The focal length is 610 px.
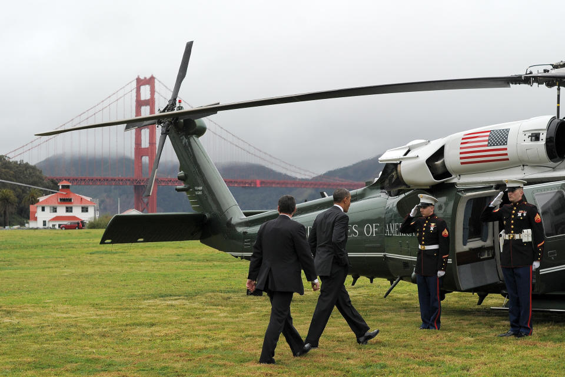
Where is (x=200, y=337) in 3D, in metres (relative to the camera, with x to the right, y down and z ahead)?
(-0.94, 1.71, 6.95)

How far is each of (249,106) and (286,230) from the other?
7.01 feet

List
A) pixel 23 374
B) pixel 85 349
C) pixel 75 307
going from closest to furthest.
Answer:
pixel 23 374 → pixel 85 349 → pixel 75 307

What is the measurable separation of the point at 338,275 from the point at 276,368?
123cm

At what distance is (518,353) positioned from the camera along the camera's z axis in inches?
229

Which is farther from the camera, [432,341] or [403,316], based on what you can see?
[403,316]

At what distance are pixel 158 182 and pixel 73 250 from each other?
154 feet

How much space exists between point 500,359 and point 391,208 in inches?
127

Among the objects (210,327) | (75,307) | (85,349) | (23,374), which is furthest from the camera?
(75,307)

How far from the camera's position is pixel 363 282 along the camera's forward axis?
41.3 ft

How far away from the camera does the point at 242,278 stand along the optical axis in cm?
1404

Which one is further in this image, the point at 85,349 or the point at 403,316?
the point at 403,316

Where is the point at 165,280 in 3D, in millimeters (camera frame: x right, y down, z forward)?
(-2686, 2107, 13891)

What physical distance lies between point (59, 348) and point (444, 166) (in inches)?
195

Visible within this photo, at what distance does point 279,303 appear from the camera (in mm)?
5629

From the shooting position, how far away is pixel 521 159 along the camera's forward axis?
6.98 metres

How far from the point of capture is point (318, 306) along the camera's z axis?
6.20 meters

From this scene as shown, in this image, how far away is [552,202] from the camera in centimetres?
728

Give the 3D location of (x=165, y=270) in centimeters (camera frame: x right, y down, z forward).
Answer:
(-325, 228, 1683)

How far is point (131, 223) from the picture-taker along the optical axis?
33.2ft

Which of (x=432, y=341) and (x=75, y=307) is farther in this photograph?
(x=75, y=307)

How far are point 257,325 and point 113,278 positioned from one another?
777 cm

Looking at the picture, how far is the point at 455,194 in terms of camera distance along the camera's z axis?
25.0 ft
